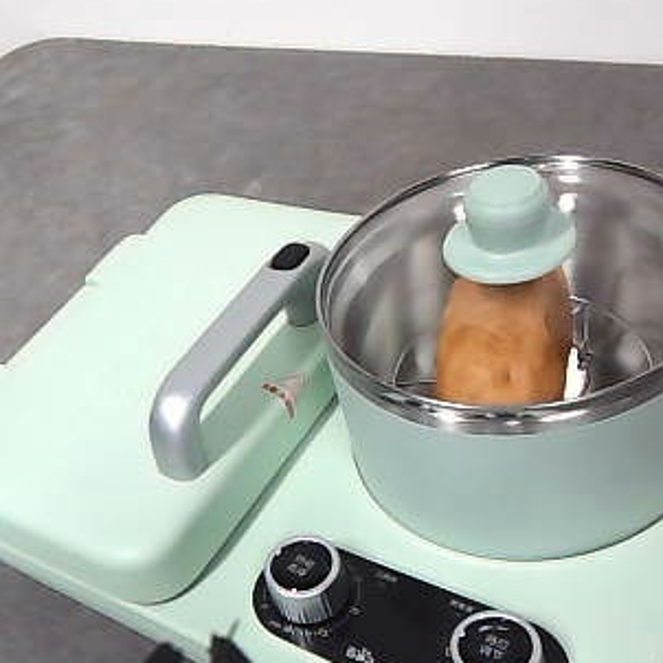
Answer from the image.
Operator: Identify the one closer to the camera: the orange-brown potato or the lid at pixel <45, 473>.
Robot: The orange-brown potato.
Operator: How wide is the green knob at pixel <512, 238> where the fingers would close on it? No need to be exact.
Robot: About 41 millimetres.
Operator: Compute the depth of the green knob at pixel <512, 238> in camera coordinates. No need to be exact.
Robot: About 369 millimetres.
